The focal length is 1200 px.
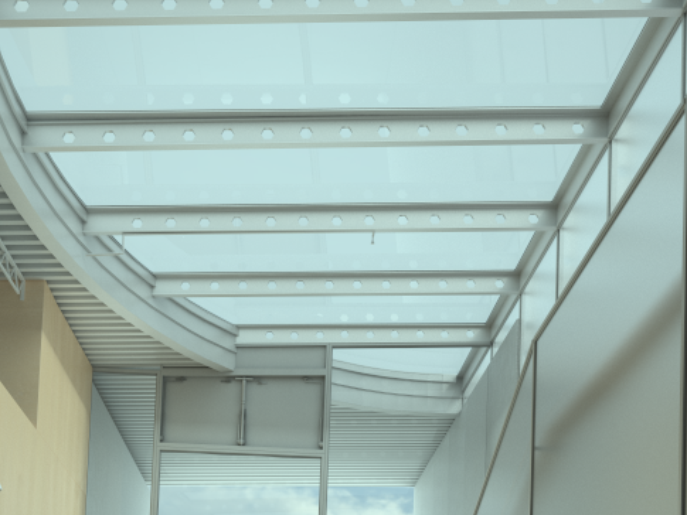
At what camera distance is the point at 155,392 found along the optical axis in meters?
14.5

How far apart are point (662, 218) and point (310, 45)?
6.50 meters

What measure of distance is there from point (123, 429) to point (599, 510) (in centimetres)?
1171

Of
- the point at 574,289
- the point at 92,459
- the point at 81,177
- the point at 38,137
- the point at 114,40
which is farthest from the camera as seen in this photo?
the point at 92,459

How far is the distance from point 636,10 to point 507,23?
2.96ft

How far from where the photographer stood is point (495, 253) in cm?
1293

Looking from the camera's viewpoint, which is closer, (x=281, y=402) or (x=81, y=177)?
(x=81, y=177)

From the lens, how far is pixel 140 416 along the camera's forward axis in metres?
14.4

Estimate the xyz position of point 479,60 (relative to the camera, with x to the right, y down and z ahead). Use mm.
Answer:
(956, -1307, 9488)

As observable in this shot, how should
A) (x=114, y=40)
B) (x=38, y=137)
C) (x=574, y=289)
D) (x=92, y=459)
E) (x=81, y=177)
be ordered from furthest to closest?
1. (x=92, y=459)
2. (x=81, y=177)
3. (x=38, y=137)
4. (x=114, y=40)
5. (x=574, y=289)

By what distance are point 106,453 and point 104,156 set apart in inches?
186

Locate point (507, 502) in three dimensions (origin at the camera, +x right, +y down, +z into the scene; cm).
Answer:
(61, 87, 444)

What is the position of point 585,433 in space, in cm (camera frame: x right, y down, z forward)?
(67, 47, 339)

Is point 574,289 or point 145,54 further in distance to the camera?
point 145,54

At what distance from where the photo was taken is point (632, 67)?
31.6 feet

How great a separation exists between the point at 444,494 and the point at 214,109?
19.9 ft

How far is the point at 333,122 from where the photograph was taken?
10117 mm

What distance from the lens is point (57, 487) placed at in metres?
12.2

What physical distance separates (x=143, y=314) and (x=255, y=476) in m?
2.53

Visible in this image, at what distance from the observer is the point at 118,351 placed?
14.0 metres

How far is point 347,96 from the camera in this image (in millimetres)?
9890

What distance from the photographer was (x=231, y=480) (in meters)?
14.1

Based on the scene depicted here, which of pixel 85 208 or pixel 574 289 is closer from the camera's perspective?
pixel 574 289
